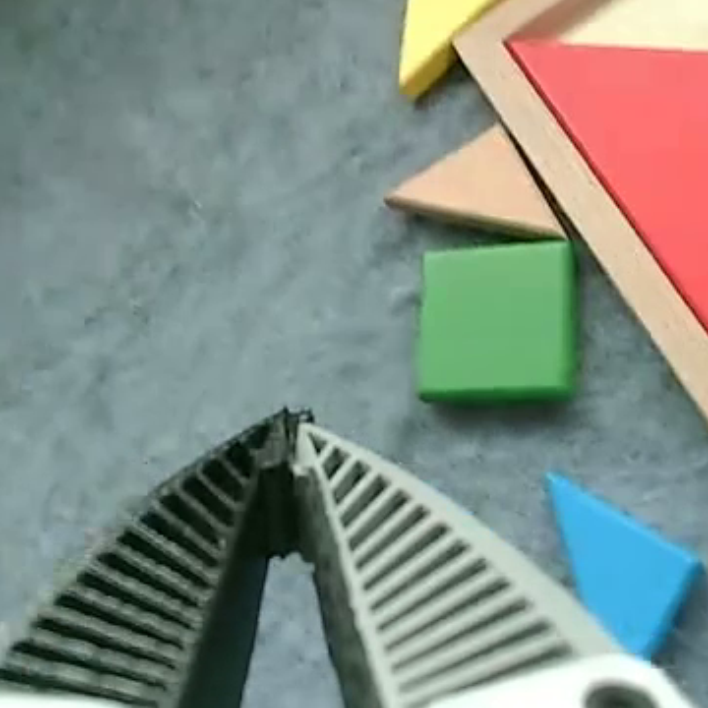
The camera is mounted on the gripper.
The green square seen at (x=500, y=305) sits 20.3 cm from the camera.
The real-world width of the green square seen at (x=500, y=305) is close to 3.5 cm.
The small blue triangle seen at (x=636, y=577) is at a depth of 17.5 cm.
